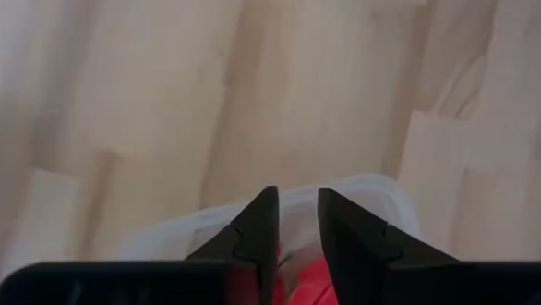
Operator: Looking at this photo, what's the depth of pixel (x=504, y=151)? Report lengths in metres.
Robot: 0.219 m or so.
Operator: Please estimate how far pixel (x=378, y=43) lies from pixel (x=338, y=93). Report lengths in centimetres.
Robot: My estimate is 4.9 cm.
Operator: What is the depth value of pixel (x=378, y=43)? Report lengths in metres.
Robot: Estimated at 0.225 m.
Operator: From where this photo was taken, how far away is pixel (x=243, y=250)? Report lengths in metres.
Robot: Its depth is about 0.062 m.
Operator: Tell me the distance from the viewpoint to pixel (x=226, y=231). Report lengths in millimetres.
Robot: 72 mm from the camera.
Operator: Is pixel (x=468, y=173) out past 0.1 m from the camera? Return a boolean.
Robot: true
